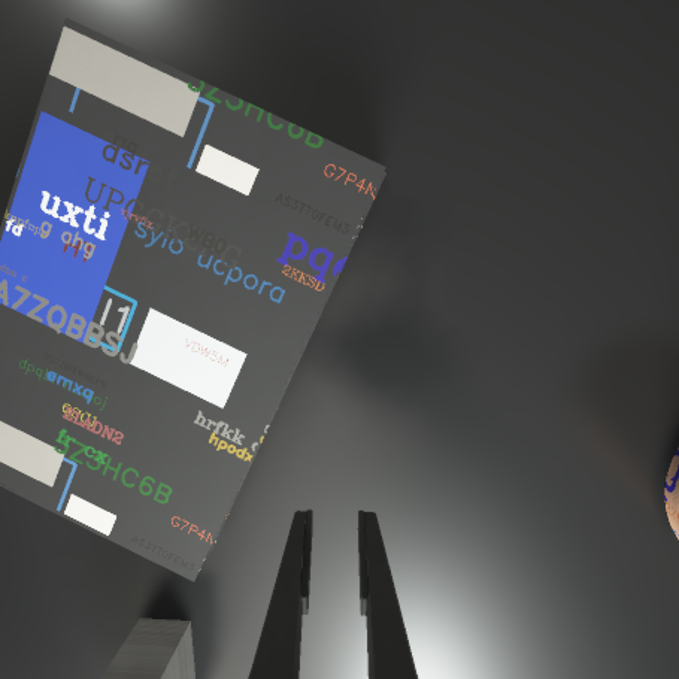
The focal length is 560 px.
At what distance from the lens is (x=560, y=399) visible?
213 millimetres

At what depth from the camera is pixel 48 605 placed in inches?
9.97

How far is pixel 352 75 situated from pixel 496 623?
221 mm

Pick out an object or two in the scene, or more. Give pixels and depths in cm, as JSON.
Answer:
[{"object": "book", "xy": [148, 299], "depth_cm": 20.0}]

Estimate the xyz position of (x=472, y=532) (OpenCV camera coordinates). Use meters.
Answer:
(0.053, 0.077, 0.227)

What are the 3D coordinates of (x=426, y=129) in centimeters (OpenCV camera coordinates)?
(3.1, -7.4, 19.9)

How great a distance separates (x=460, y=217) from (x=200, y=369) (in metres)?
0.109

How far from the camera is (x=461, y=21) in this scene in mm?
191

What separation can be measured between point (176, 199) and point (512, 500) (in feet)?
0.556

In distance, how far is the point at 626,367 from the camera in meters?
0.208

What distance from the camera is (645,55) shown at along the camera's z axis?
18.8 centimetres

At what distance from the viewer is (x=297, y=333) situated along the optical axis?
0.646 ft

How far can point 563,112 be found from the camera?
19.4cm

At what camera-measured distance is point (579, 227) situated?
7.90 inches
